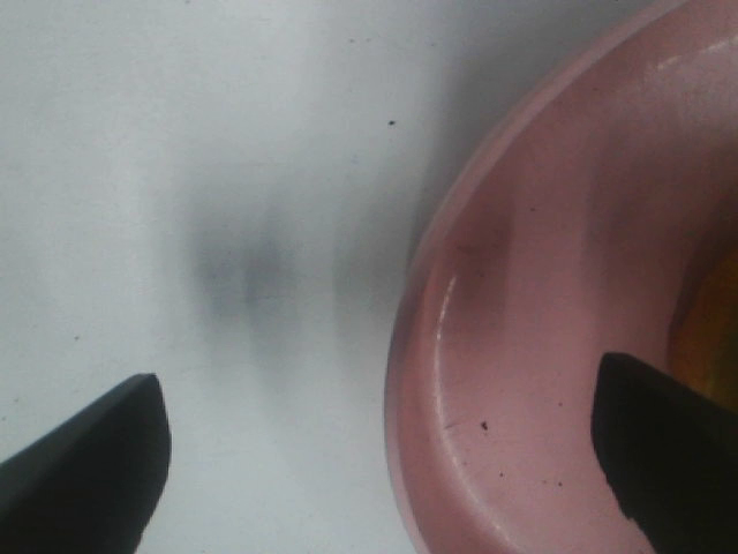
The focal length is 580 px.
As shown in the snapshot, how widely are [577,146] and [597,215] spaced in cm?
1.9

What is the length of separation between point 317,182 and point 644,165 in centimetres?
8.3

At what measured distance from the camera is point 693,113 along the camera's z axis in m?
0.144

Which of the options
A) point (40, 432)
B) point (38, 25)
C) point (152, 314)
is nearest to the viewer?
point (40, 432)

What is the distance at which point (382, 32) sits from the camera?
13.5cm

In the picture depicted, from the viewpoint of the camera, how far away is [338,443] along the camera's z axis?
0.165 m

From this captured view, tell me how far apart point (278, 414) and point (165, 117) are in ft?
0.273

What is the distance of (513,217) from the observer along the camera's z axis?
0.486ft

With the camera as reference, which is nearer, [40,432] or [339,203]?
[40,432]

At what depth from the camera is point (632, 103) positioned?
14.3cm

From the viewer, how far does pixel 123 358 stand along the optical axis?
0.488 ft

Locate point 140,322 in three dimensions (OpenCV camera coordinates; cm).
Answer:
(-5.8, 1.7, 14.7)

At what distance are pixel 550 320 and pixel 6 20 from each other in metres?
0.148

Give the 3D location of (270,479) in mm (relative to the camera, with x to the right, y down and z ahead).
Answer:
(-28, 64, 165)

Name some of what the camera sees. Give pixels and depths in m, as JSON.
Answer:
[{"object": "burger", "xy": [717, 328], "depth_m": 0.155}, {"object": "pink plate", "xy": [519, 347], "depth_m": 0.159}]

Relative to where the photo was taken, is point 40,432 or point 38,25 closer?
point 40,432

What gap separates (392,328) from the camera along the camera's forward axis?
0.513 ft

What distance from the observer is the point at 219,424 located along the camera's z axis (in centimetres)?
15.8
